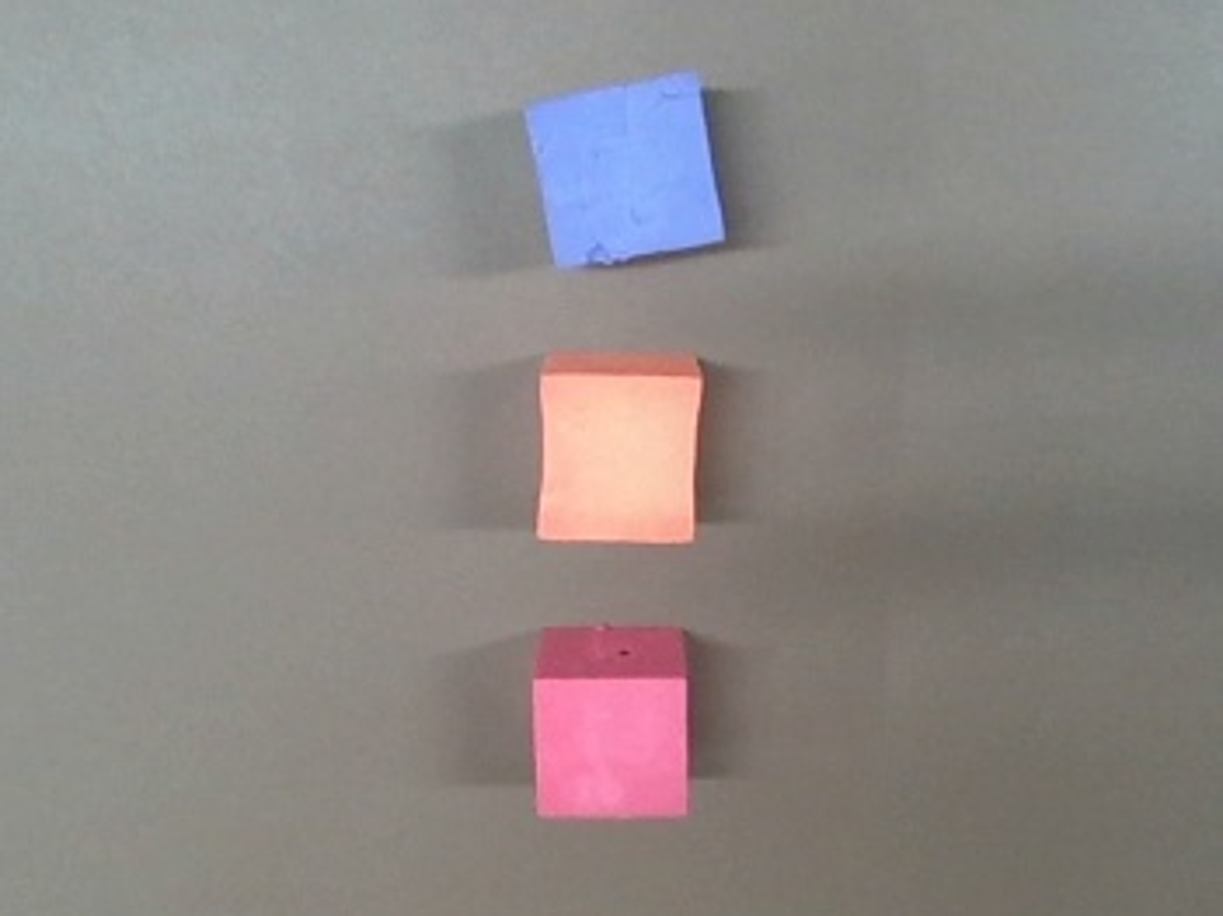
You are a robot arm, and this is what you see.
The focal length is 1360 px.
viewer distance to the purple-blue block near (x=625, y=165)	47.5 cm
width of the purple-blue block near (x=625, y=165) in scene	6.0 cm
